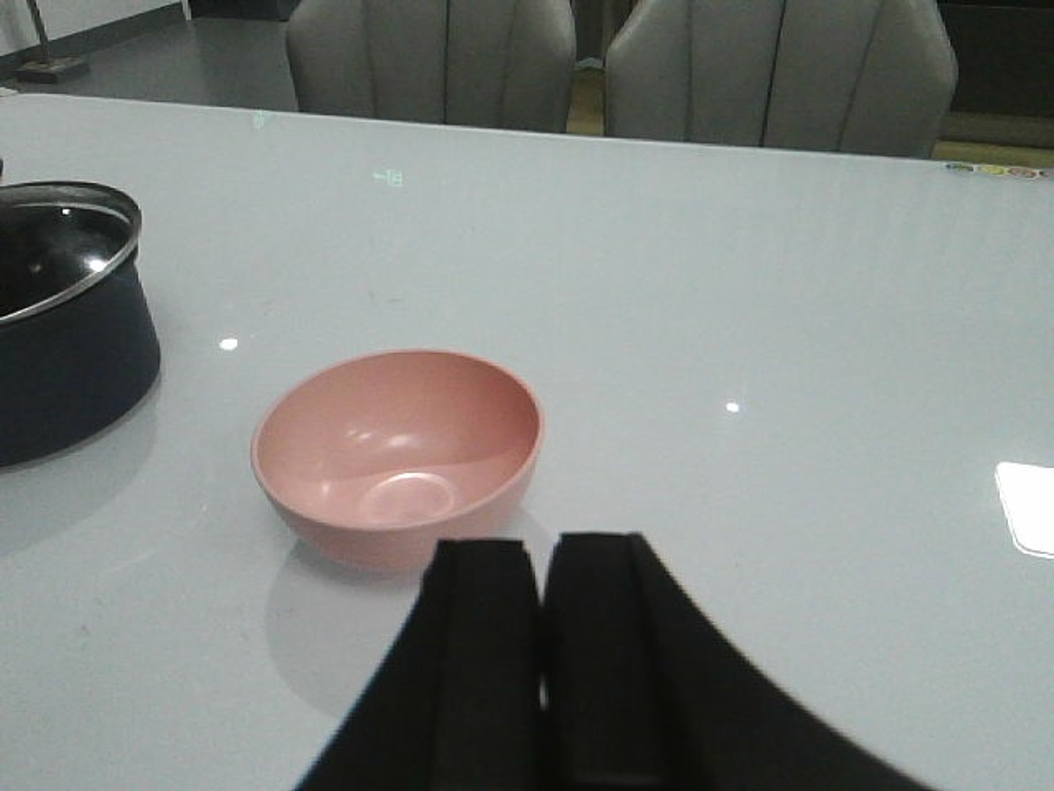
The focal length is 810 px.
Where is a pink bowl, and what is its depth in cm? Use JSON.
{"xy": [397, 452], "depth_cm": 43.6}
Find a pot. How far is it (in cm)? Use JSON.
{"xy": [78, 338], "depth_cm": 43.0}
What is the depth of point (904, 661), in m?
0.35
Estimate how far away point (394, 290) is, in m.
0.62
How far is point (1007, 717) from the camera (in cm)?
32.8
